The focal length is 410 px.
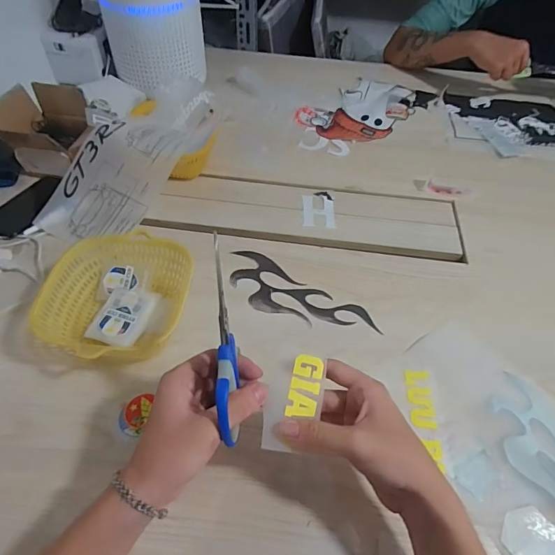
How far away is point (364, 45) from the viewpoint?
6.939ft

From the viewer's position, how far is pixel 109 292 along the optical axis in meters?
0.539

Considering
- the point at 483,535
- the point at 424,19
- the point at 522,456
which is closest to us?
the point at 483,535

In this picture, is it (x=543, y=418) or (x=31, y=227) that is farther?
(x=31, y=227)

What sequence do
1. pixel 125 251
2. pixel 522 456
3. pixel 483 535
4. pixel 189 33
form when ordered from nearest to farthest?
pixel 483 535 → pixel 522 456 → pixel 125 251 → pixel 189 33

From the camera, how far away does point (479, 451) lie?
0.449 meters

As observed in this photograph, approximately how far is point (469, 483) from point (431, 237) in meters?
0.373

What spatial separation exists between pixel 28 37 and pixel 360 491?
40.91 inches

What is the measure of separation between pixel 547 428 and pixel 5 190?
0.868 metres

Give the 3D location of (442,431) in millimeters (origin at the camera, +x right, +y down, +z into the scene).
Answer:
(187, 175, 462)

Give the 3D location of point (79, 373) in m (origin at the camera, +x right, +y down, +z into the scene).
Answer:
(-0.238, 0.115, 0.489)

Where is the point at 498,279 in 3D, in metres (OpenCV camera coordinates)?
(0.327, 0.004, 0.604)

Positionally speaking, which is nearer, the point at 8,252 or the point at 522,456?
the point at 522,456

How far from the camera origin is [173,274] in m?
0.547

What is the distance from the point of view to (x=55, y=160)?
28.46 inches

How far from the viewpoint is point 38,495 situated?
405mm

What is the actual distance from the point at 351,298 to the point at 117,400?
0.328 metres

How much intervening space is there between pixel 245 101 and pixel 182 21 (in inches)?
7.94

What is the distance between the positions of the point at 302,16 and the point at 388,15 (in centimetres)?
83.6

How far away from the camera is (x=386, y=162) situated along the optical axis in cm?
78.6

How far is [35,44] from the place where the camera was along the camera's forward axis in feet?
2.867

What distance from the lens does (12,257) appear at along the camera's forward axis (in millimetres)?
594

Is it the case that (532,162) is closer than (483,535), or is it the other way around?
(483,535)
